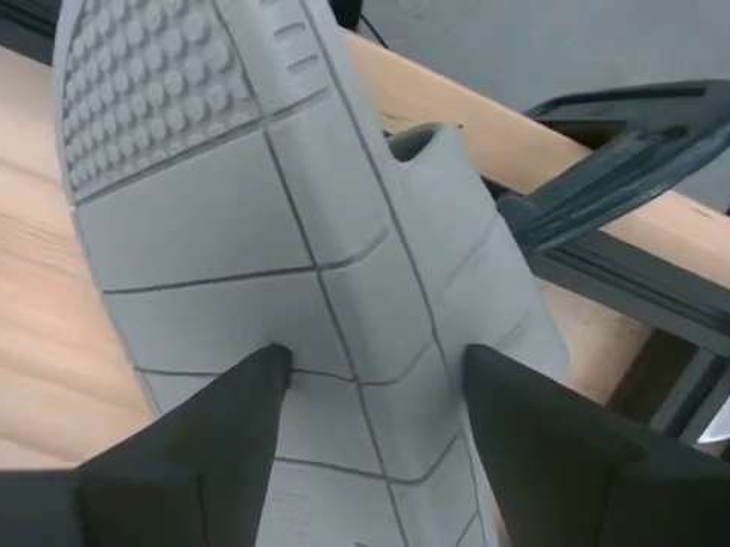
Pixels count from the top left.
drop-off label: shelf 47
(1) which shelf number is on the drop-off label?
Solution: shelf 47
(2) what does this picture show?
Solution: a close-up of a grey slide sandal, underside towards the camera, between two dark gripper fingers in front of light wood.
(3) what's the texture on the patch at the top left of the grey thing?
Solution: rows of small round bumps
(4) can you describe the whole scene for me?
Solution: a grey slide sandal is seen up close with its underside facing the camera, between two dark gripper fingers. behind it there's light-coloured wood, a dark frame-like bar and a dark curved piece on the right. a plain grey surface shows at the top.
(5) For the point at <136, 447> and the sole at <303, 260>, whose distance to the camera is larger?
Solution: the sole at <303, 260>
(6) Give the 3D distance separating the sole at <303, 260> and the point at <69, 87>. (Unit: inches) Roughly is fine.
Solution: approximately 3 inches
